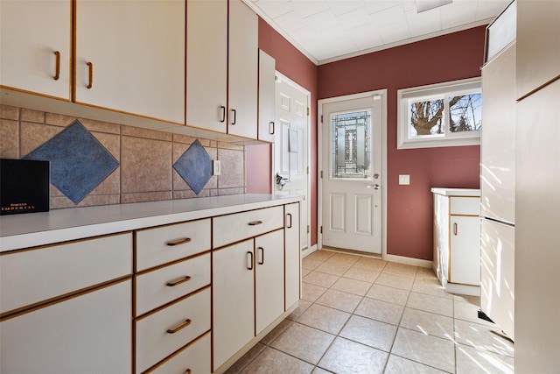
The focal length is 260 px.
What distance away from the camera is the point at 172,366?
1105 mm

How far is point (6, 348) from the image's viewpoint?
2.24 ft

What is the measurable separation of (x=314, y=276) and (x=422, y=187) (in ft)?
5.52

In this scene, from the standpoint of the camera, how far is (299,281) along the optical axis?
2.05 m

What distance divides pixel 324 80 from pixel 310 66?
296 mm

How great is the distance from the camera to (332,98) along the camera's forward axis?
3758 mm

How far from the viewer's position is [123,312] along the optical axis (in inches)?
36.6

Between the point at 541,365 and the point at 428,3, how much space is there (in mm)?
3035

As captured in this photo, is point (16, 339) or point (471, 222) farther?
point (471, 222)

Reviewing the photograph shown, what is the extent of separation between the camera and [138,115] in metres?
1.29

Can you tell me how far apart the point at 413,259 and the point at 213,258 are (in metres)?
2.85

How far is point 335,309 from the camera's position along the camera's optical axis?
84.9 inches

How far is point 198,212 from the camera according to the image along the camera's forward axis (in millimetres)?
1200

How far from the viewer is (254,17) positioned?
2014 mm

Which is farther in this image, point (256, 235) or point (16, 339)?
point (256, 235)

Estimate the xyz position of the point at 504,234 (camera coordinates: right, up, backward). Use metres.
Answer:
(1.45, -0.31, -1.71)

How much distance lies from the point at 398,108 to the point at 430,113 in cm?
36

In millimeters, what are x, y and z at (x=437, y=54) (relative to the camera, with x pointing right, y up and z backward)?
(1854, 1551, -3100)

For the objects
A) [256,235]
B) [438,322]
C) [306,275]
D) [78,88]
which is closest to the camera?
[78,88]

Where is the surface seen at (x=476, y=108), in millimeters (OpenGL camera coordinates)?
(2199, 881, -2955)

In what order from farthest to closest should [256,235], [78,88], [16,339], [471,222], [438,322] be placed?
[471,222], [438,322], [256,235], [78,88], [16,339]

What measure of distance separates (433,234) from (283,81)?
251 cm
